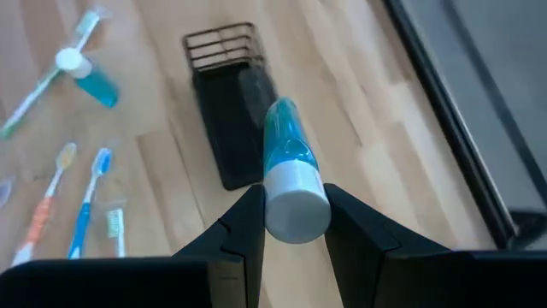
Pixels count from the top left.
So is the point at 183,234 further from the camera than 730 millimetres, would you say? No
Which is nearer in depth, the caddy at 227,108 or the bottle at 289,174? The bottle
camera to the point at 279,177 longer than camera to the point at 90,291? Yes
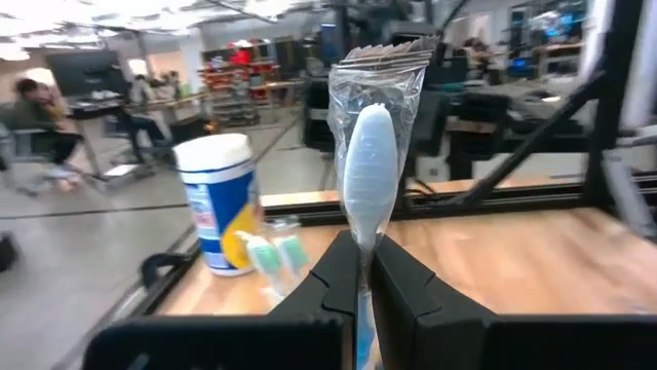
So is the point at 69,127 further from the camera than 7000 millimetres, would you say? No
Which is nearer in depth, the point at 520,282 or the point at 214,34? The point at 520,282
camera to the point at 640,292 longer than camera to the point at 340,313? Yes
